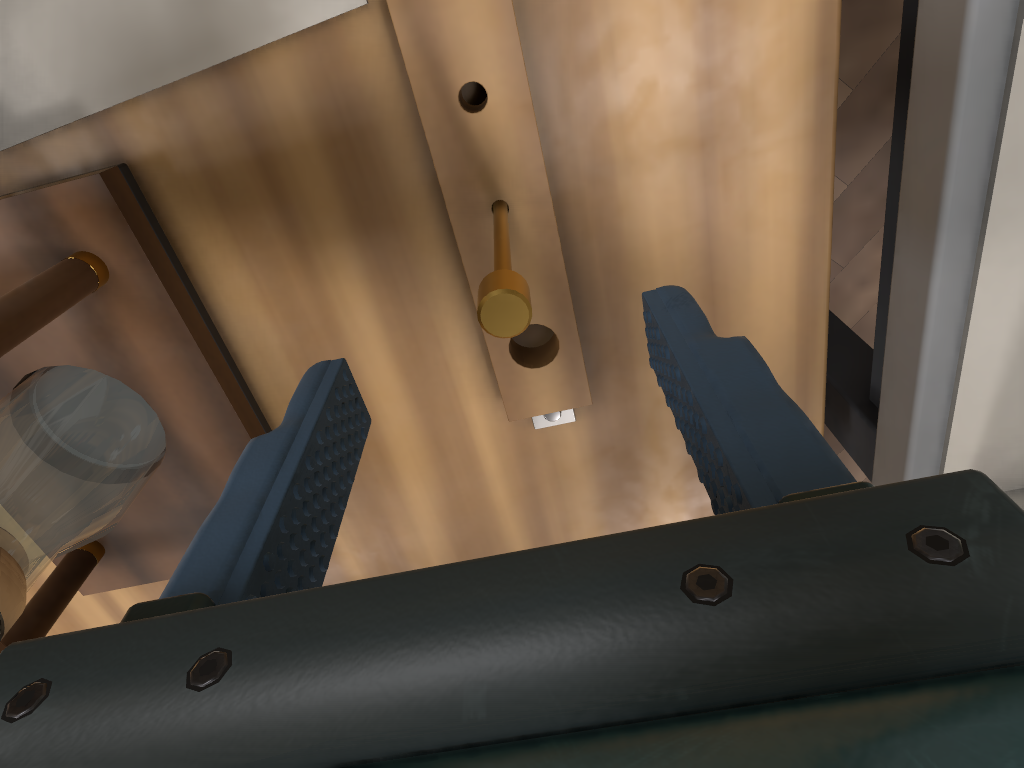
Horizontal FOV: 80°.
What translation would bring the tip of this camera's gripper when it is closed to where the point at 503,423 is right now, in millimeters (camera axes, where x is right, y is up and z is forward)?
(-2, -28, 191)

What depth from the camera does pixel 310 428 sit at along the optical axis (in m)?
0.125

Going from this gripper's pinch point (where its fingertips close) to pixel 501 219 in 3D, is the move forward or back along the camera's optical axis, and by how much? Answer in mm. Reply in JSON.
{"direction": "forward", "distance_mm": 87}

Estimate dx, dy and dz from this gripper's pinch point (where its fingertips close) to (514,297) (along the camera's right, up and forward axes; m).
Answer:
(0.004, 0.018, 0.021)

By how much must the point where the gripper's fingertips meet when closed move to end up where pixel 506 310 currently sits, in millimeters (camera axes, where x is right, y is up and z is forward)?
(2, 15, 23)

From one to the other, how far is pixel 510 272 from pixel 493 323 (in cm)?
1.7

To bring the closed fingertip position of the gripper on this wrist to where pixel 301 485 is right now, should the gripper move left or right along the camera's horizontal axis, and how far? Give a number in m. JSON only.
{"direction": "left", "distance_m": 0.036}

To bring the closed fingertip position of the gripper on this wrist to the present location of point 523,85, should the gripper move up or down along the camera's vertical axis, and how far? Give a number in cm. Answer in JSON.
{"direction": "up", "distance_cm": 10.8}

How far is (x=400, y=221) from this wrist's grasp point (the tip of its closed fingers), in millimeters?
155

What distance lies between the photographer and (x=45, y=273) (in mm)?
240

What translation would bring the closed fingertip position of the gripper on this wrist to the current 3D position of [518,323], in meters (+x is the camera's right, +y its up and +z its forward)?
(0.005, 0.011, 0.025)

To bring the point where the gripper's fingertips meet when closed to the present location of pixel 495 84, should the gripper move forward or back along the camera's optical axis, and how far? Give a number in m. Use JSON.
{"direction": "forward", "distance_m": 0.082}

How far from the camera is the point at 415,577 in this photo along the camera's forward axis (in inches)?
2.62

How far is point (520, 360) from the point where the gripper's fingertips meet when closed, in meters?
0.151

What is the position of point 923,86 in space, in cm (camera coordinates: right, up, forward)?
(14.8, 10.7, 22.1)

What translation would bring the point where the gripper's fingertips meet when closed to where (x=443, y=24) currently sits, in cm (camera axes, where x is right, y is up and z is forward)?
(-2.2, 12.5, 7.1)

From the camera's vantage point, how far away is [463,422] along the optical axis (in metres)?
0.343

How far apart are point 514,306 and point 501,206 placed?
0.094 metres

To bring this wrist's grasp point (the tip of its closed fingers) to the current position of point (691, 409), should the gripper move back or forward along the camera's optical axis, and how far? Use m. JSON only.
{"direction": "back", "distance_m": 0.042}
